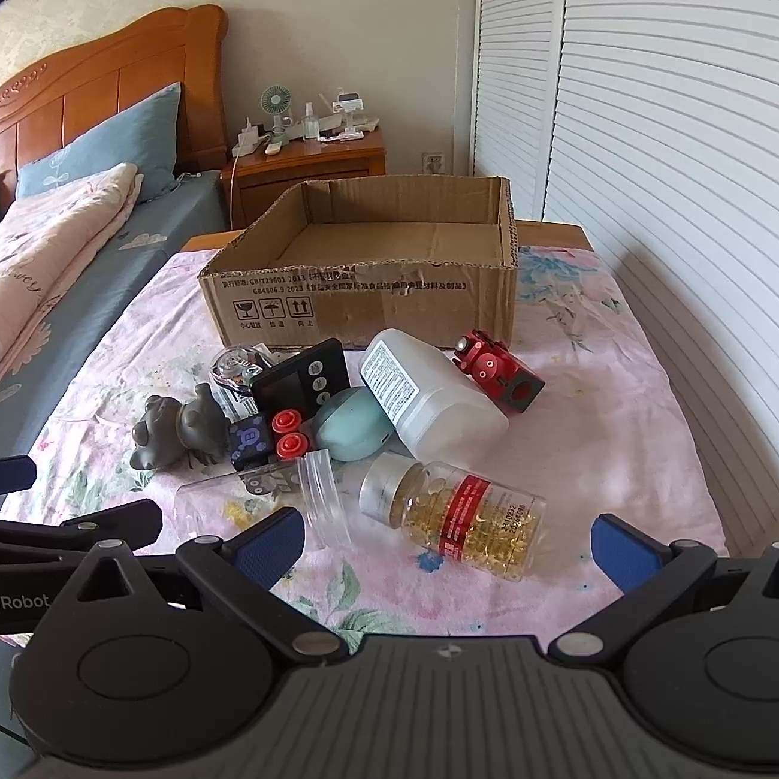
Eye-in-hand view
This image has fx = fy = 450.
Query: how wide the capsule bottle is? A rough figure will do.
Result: 0.04 metres
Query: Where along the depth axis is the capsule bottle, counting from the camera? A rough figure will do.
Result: 0.21 metres
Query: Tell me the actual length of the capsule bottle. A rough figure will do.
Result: 0.09 metres
